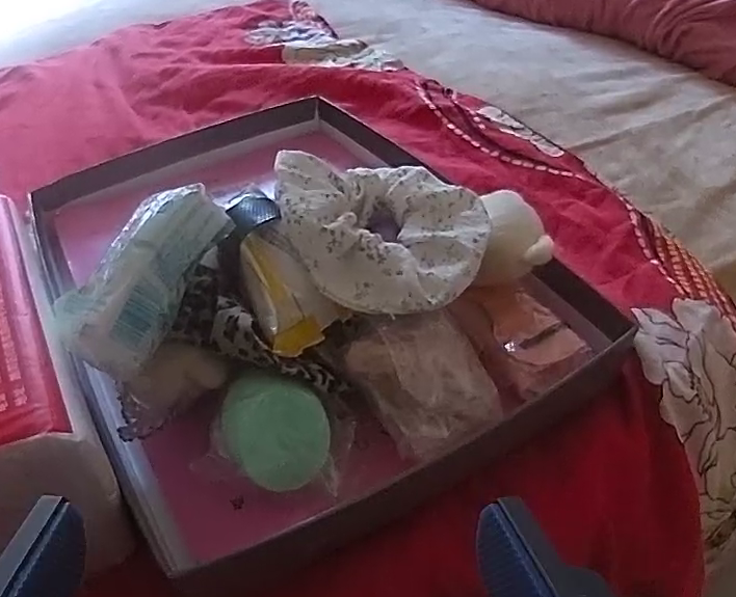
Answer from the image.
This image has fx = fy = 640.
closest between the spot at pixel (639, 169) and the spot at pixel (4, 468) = the spot at pixel (4, 468)
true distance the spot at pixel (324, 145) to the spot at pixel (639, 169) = 23.3 cm
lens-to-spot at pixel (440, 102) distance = 48.3 cm
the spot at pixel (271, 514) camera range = 23.7 cm
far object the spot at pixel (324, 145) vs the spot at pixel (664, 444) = the spot at pixel (324, 145)
